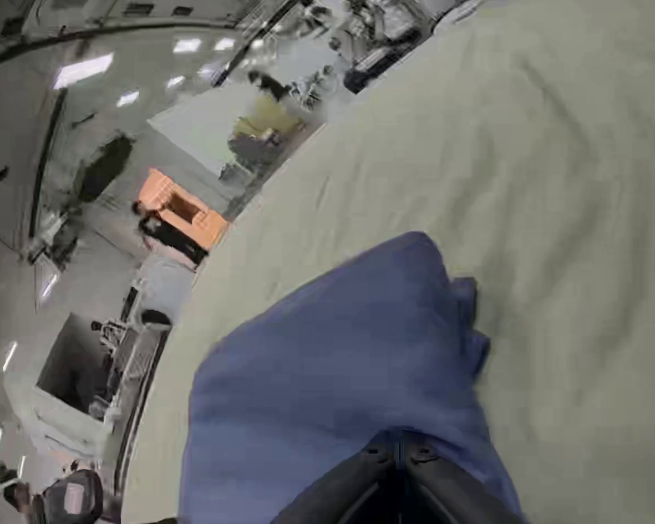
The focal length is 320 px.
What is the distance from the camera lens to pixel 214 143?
7237 millimetres

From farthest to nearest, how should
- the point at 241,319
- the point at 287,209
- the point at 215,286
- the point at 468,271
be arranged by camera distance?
1. the point at 215,286
2. the point at 287,209
3. the point at 241,319
4. the point at 468,271

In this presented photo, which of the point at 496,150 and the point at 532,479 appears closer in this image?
the point at 532,479

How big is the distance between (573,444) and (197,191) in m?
7.963

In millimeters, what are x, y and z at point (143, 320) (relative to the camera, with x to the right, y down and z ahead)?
(-1828, 499, 2767)

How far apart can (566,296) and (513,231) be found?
0.167 feet

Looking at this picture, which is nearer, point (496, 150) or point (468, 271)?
point (468, 271)

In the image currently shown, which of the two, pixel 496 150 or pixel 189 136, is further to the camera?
pixel 189 136

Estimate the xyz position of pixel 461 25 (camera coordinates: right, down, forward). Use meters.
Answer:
(0.294, -0.630, 0.622)

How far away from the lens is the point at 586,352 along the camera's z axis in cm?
8.2

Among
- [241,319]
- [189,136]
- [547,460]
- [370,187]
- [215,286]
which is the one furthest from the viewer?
[189,136]

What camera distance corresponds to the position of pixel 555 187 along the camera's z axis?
0.438ft

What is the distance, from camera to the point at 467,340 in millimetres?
127

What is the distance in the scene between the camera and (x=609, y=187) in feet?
0.347

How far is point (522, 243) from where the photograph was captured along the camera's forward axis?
133 millimetres

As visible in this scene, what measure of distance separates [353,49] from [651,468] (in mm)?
4091

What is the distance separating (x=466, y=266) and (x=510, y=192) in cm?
5.5

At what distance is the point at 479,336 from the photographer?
125 mm

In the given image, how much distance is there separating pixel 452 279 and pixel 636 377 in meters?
0.103

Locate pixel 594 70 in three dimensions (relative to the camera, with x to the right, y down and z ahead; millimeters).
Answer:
(191, -163, 155)

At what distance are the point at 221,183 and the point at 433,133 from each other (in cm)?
740.3

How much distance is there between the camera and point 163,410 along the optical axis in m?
0.616

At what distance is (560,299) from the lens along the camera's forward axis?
0.336 ft
